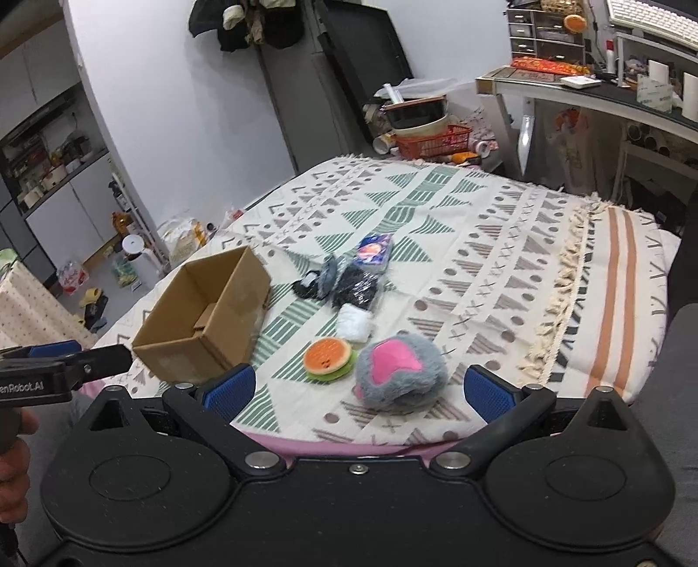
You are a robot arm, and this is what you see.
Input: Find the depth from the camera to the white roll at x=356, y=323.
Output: 39.9 cm
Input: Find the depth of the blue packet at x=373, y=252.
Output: 49.0 cm
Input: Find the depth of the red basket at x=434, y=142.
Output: 75.3 cm
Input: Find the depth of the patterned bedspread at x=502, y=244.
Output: 48.6 cm
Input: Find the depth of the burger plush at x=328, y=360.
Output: 36.7 cm
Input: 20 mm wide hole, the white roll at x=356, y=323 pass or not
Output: No
